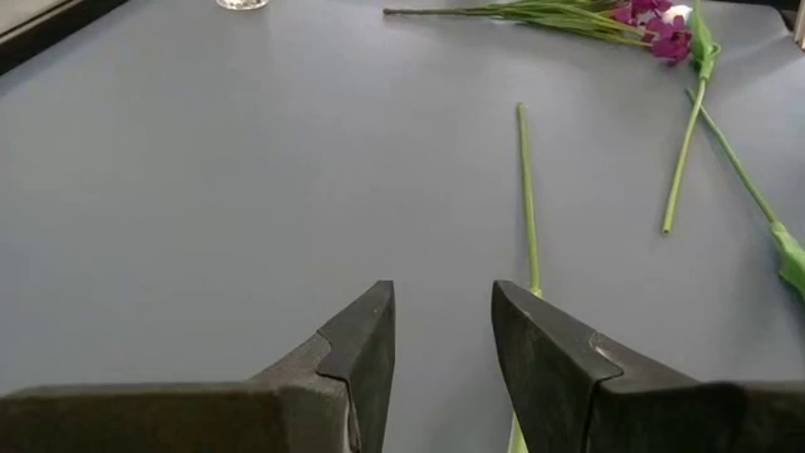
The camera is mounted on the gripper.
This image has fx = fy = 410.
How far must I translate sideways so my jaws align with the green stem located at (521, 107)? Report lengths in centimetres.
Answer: Right: 8.4 centimeters.
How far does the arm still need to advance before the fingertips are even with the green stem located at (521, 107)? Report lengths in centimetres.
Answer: 25.4 centimeters.
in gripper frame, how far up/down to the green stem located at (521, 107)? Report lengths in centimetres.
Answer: Up: 3.6 centimeters.
